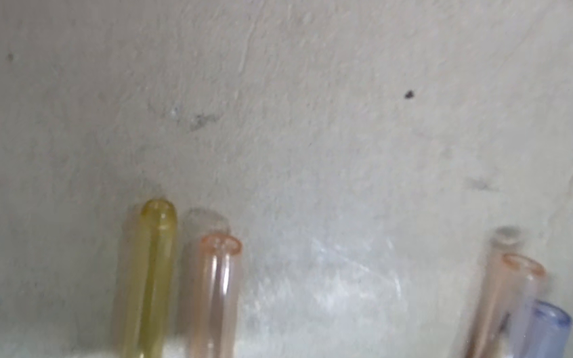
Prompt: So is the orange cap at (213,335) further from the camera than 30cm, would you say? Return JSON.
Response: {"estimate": false}

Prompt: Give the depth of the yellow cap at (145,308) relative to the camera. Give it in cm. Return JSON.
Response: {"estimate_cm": 11}

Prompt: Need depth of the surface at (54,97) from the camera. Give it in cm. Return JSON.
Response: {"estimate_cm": 9}

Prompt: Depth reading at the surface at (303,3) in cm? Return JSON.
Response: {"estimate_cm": 10}

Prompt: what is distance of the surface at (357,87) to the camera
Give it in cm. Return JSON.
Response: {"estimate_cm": 11}

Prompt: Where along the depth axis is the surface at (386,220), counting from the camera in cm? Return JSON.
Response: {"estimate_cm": 12}

